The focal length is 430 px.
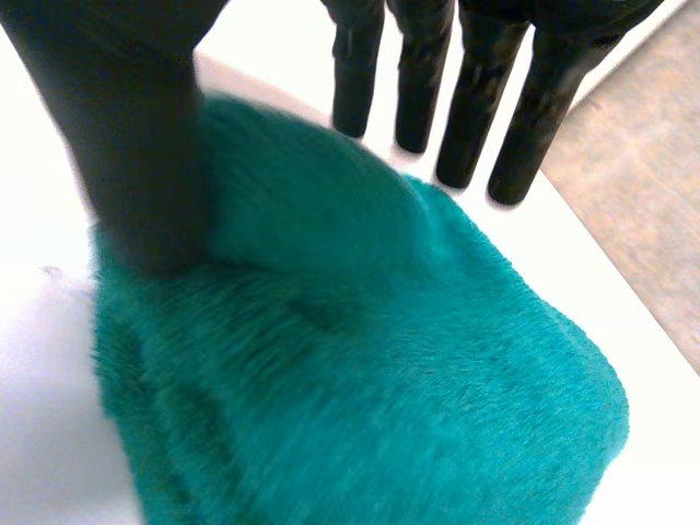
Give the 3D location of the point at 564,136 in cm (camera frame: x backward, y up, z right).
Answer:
(-78.5, 22.5, 40.1)

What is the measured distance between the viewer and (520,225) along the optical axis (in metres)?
0.47

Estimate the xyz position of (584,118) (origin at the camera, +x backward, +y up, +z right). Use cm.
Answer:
(-76.2, 25.0, 42.5)

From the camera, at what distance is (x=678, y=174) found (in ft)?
2.02

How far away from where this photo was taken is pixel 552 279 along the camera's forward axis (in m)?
0.42

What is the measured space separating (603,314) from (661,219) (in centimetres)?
26.8

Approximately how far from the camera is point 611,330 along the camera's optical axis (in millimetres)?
439

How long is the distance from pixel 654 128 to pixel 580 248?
261mm

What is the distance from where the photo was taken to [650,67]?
0.69m

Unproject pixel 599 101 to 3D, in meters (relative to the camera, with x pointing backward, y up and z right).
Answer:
(-0.746, 0.276, 0.443)

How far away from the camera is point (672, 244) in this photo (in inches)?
23.51

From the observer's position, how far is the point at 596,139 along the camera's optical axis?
0.73m

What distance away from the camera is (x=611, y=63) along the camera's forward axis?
72.4 centimetres

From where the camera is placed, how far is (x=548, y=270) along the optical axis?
43.5cm

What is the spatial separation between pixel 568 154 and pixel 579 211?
117 mm
